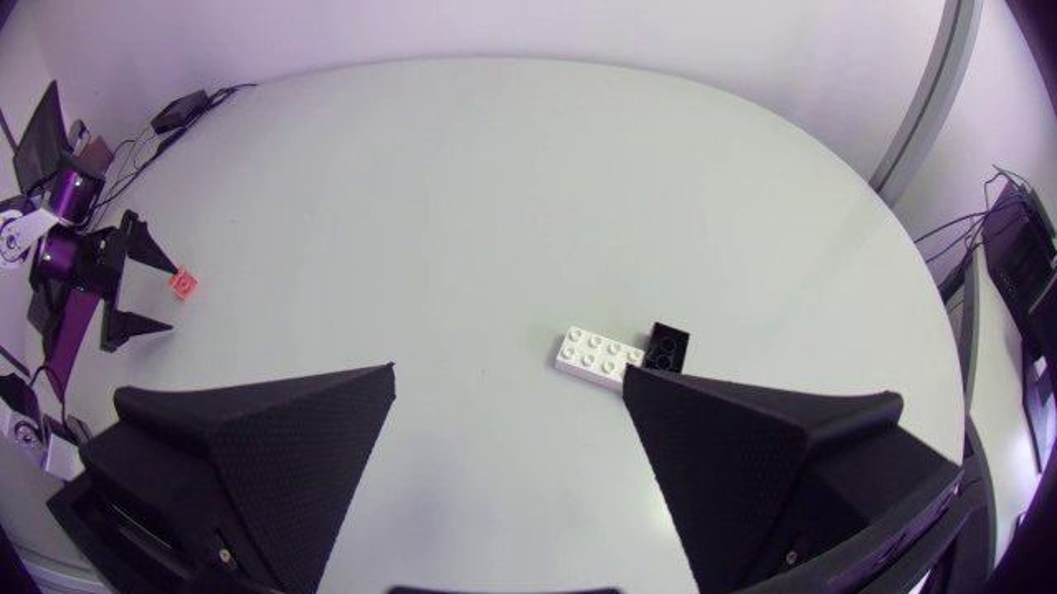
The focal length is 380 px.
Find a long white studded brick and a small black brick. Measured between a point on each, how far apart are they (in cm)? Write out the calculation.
Long white studded brick: at (598, 353), depth ~ 27.3 cm
Small black brick: at (668, 345), depth ~ 27.2 cm
Offset in the image plane ~ 5.6 cm
Depth offset = 27.3 - 27.2 = 0.1 cm
Distance = sqrt(offset in the image plane**2 + depth offset**2) = sqrt(5.6**2 + 0.1**2) = 5.6 cm
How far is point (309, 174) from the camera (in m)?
0.457
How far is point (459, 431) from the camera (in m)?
0.263
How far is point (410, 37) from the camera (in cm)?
63.6
